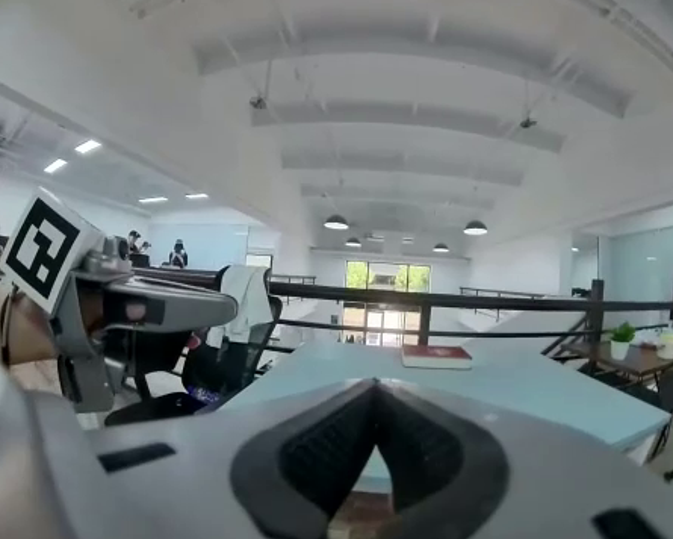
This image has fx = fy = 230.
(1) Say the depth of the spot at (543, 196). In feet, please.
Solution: 11.9 ft, roughly.
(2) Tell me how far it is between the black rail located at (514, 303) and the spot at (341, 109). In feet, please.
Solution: approx 13.1 ft
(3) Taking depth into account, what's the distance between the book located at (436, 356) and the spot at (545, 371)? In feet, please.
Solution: Looks like 1.6 ft.
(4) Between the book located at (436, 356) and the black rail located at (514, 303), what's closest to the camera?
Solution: The nearer one is the book.
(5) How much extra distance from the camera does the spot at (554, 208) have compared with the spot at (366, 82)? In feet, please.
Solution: Roughly 1.6 ft.
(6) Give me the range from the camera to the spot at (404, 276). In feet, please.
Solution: I'd estimate 21.1 ft.
